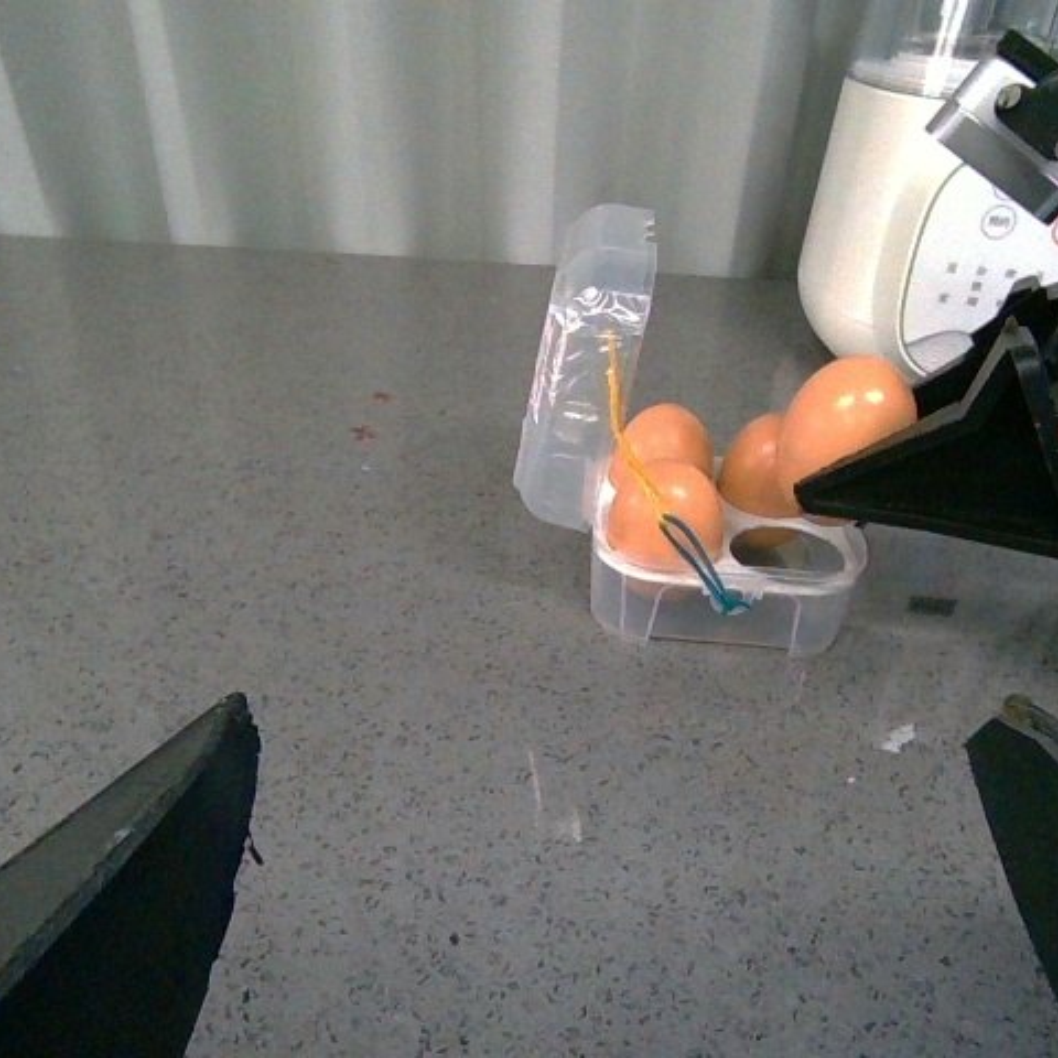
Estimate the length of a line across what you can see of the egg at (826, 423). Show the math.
Actual span ≈ 4.7 cm
Endpoints: (779, 458), (898, 373)
Apparent span = sqrt((898 - 779)^2 + (458 - 373)^2) = 146 px
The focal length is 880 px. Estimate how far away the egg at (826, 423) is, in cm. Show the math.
Depth = focal length * actual span / apparent span = 880 * 4.7 / 146 = 28.3 cm
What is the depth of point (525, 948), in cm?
21.7
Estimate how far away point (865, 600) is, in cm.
35.4
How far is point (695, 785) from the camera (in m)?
0.265
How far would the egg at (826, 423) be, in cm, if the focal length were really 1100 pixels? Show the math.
Depth = focal length * actual span / apparent span = 1100 * 4.7 / 146 = 35.4 cm
